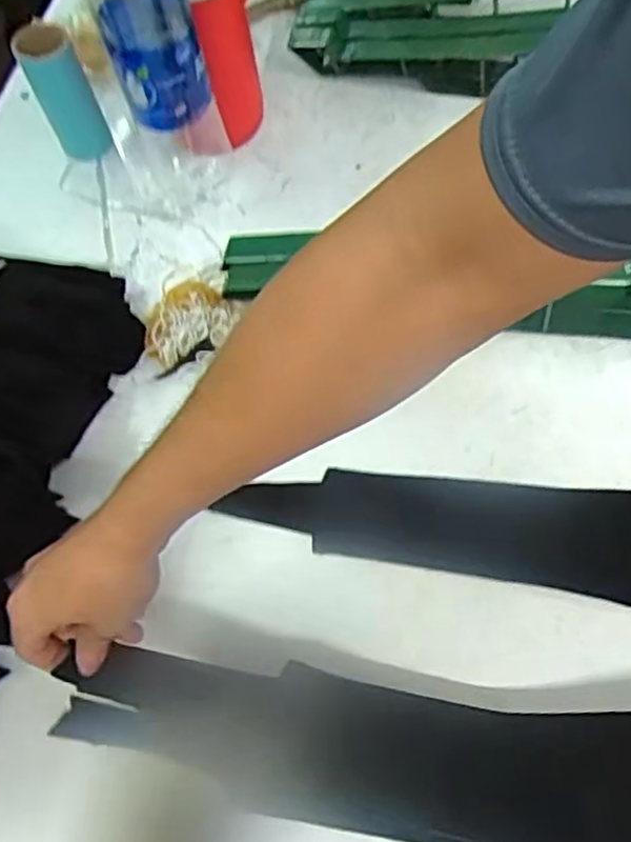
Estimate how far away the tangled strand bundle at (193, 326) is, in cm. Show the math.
Edges: (216, 286), (159, 366)
Physical span ≈ 9.7 cm
Apparent span = sqrt((216 - 159)^2 + (366 - 286)^2) = 98 px
Focal length ≈ 710 px
Depth = focal length * physical span / apparent span = 710 * 9.7 / 98 = 70.3 cm
